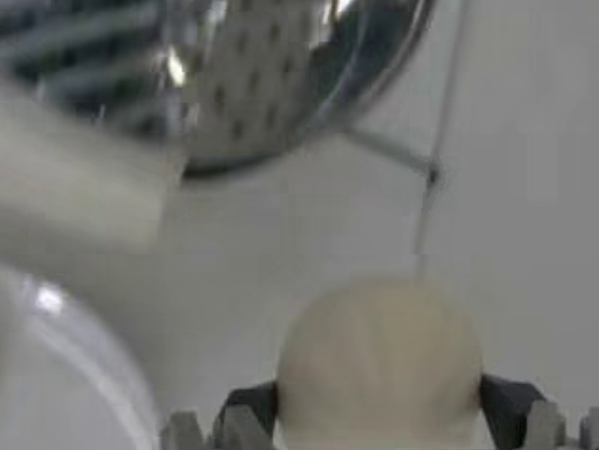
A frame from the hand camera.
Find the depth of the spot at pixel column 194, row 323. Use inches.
roughly 19.4 inches
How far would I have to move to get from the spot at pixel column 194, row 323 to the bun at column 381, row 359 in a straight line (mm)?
roughly 297 millimetres
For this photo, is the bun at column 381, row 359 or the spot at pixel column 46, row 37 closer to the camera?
the bun at column 381, row 359
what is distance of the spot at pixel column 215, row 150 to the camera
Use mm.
roughly 362 millimetres
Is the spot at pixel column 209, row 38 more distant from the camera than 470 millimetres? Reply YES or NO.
NO
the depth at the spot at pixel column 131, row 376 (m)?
roughly 0.444 metres
